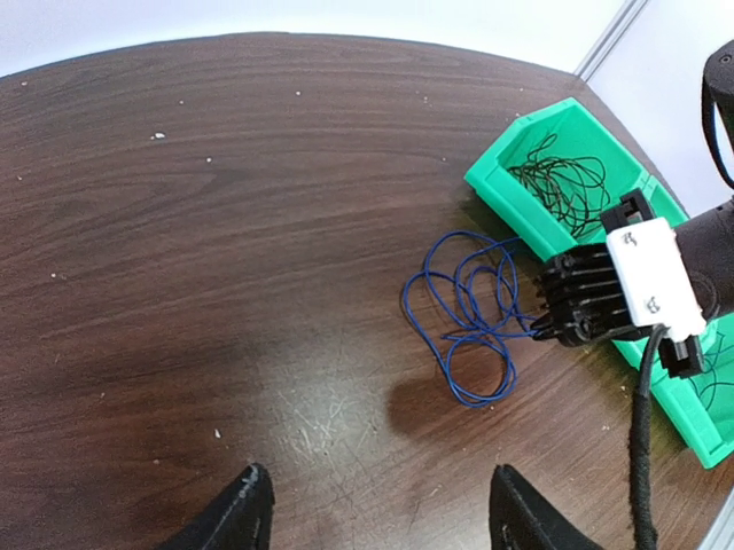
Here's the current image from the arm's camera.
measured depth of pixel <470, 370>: 25 centimetres
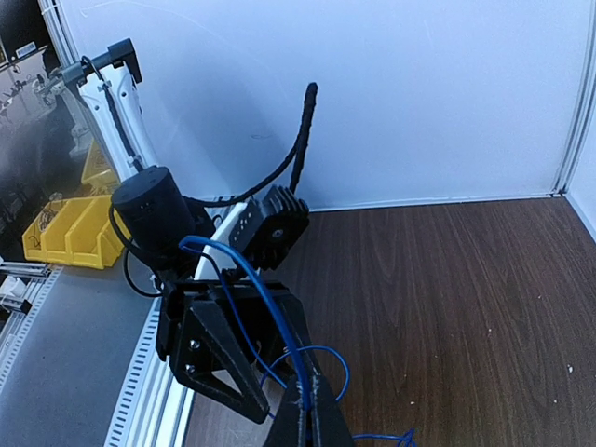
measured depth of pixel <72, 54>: 46 centimetres
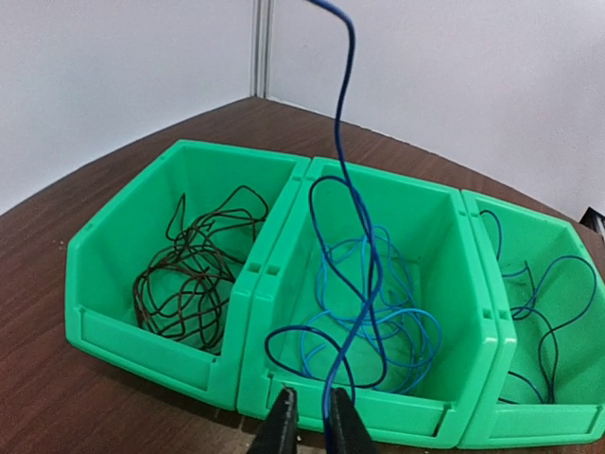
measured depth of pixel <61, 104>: 32 centimetres
